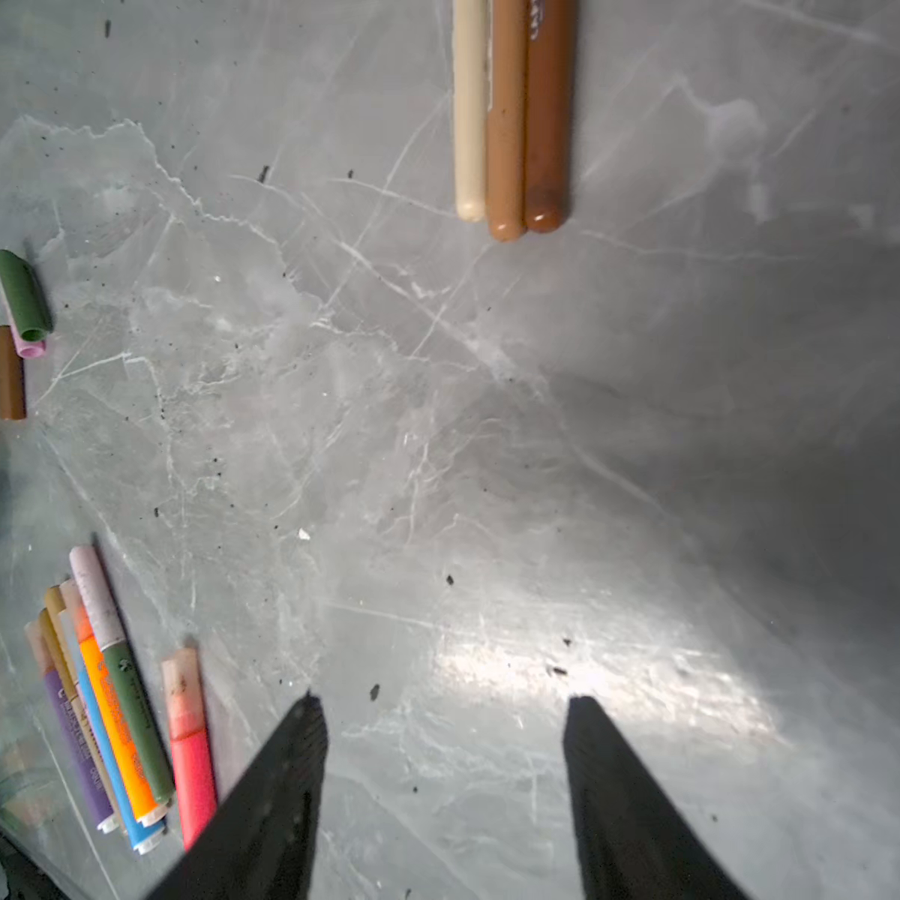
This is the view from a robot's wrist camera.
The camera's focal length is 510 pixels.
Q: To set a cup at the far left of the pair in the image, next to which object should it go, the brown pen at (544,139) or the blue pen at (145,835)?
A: the blue pen
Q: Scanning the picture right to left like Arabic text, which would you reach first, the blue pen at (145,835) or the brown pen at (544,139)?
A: the brown pen
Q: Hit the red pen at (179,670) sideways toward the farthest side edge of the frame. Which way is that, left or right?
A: right
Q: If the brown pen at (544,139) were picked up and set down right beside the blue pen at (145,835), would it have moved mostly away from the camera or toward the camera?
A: away from the camera
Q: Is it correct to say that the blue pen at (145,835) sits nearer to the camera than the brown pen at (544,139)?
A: no
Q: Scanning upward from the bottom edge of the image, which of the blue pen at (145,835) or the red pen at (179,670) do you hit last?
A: the red pen
